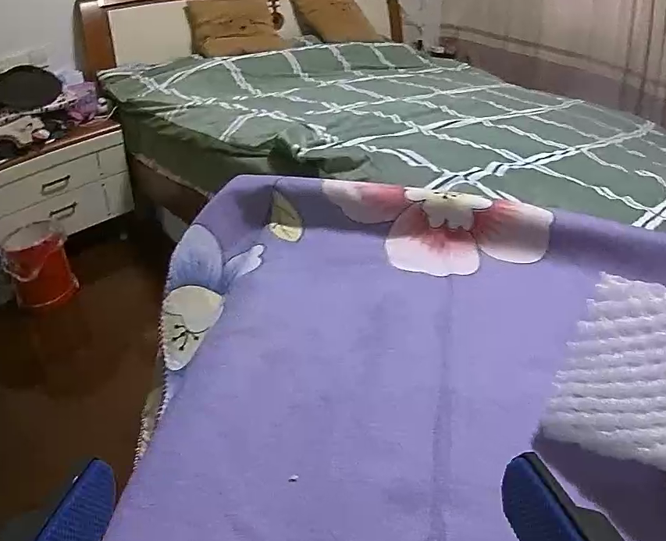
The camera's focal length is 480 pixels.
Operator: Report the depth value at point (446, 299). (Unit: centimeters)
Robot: about 27.4 centimeters
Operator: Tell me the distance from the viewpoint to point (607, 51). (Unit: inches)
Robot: about 93.6 inches
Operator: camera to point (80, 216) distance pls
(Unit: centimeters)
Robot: about 161.7 centimeters
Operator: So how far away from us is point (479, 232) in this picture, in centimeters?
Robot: about 32.8 centimeters
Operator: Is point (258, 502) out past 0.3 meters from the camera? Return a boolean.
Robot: false
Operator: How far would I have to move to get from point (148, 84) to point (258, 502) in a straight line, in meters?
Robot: about 1.812 meters
